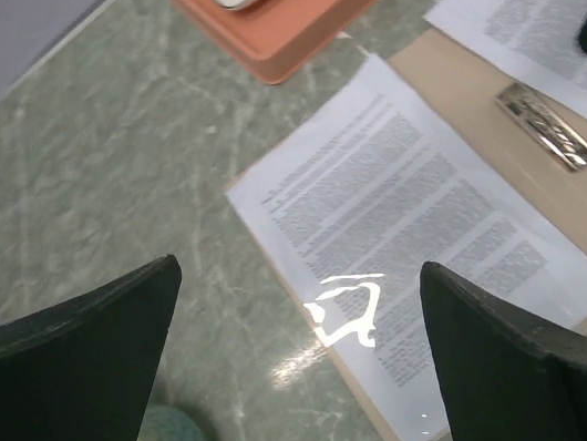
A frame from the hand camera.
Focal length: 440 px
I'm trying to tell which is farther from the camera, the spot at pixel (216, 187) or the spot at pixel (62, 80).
The spot at pixel (62, 80).
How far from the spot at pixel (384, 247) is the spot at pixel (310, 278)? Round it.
About 7 cm.
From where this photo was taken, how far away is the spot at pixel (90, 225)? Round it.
About 50 cm.
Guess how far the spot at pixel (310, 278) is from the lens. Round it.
About 41 cm.
